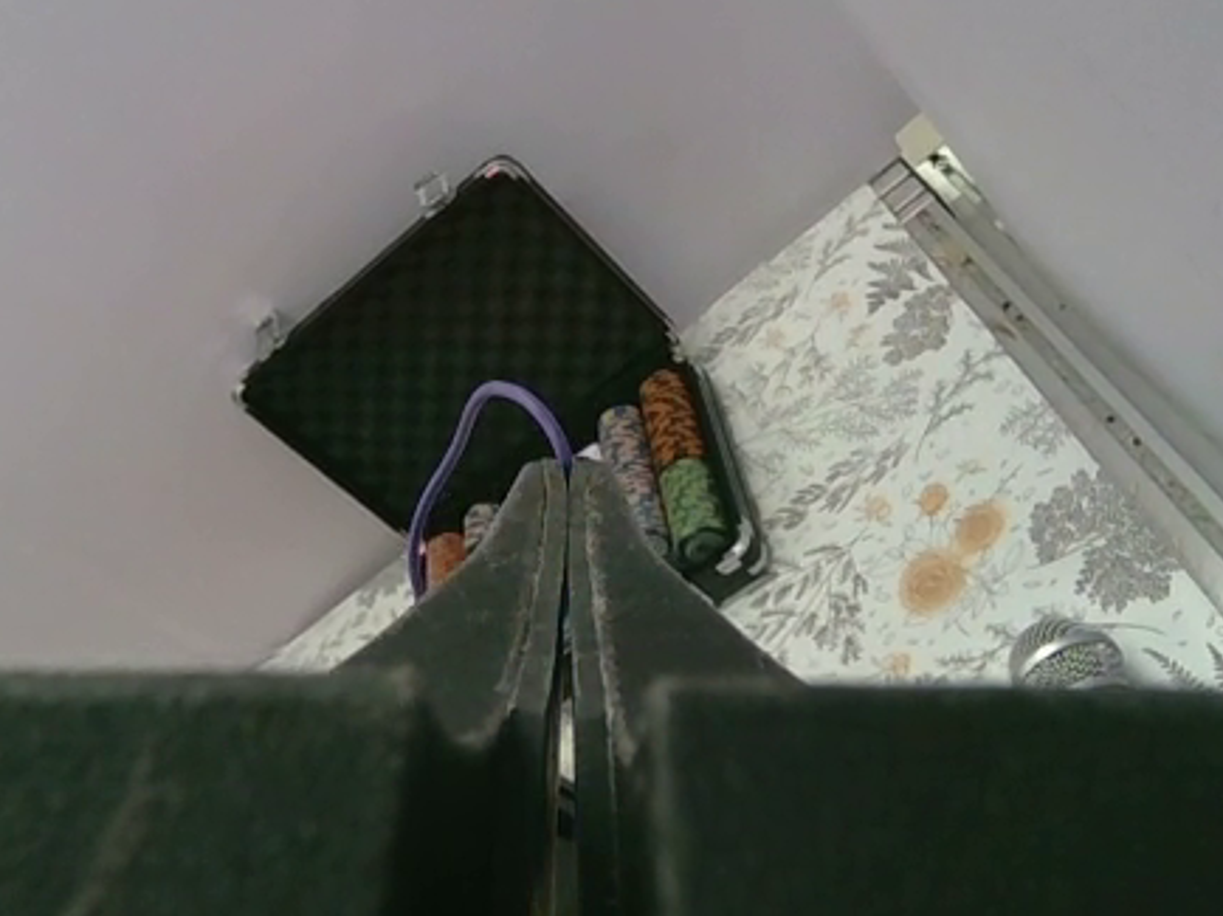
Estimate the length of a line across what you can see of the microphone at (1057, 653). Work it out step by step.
Actual size ~ 4.6 cm
Endpoints: (1013, 653), (1120, 653)
Apparent size = 1120 - 1013 = 107 px
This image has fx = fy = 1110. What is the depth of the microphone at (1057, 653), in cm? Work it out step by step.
Distance = focal length * actual size / apparent size = 1110 * 4.6 / 107 = 47.7 cm
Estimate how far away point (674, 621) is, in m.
0.09
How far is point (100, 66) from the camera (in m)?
0.75
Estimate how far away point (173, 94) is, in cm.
77.1
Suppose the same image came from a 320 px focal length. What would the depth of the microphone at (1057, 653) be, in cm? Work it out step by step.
Distance = focal length * actual size / apparent size = 320 * 4.6 / 107 = 13.8 cm
